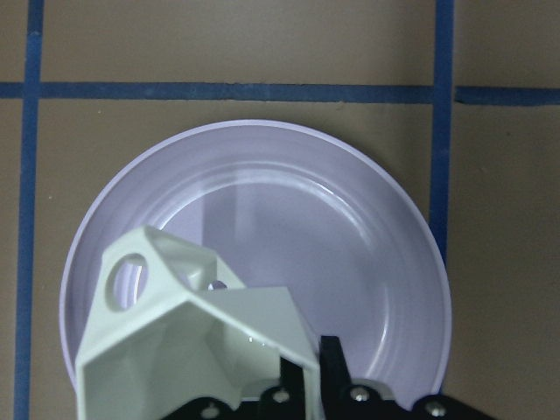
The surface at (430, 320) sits 8.1 in from the camera.
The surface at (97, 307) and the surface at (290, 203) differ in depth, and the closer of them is the surface at (97, 307).
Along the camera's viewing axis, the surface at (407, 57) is 8.9 in out.
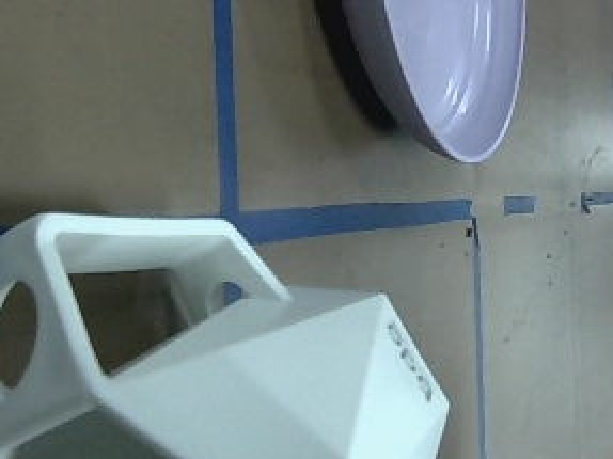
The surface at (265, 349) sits 7.7 in from the camera.
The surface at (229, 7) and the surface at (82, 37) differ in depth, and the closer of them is the surface at (82, 37).
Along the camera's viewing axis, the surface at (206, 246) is 9.3 in out.
